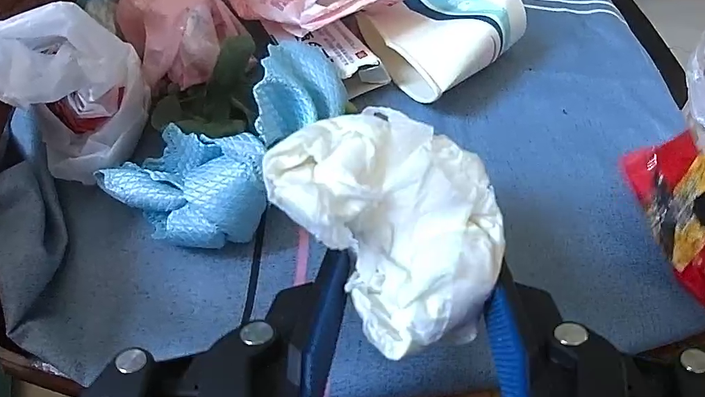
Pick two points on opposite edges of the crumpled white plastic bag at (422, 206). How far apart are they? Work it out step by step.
Actual span ≈ 4.1 cm
Opposite edges: (352, 257), (482, 165)
Span in pixels = √((482 - 352)² + (257 - 165)²) = 159 px
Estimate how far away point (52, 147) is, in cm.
14.7
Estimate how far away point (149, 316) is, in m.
0.143
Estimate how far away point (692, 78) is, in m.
0.256
